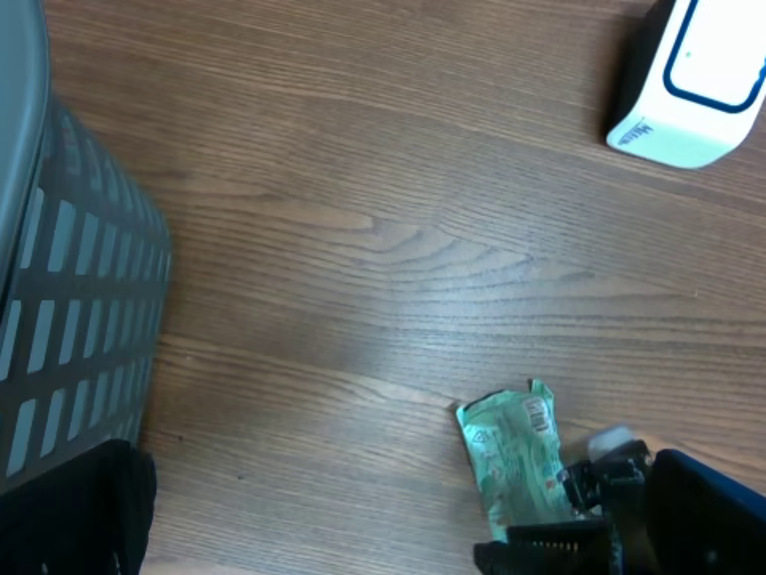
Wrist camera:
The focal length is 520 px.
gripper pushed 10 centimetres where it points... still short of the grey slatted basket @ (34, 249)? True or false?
False

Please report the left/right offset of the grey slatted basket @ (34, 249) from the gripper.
11.8 centimetres to the left

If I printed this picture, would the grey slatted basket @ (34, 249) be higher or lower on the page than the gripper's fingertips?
Higher

